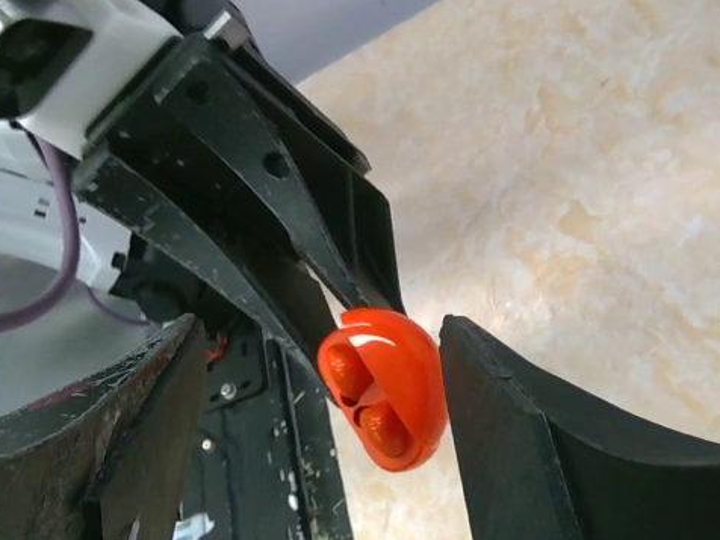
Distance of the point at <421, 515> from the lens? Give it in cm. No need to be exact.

43 centimetres.

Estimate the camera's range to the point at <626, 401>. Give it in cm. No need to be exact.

40 centimetres.

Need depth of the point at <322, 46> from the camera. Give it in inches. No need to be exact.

29 inches.

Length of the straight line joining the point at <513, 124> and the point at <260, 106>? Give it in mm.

389 millimetres.

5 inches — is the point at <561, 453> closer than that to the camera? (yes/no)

Yes.

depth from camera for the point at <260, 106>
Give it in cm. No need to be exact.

19 centimetres.

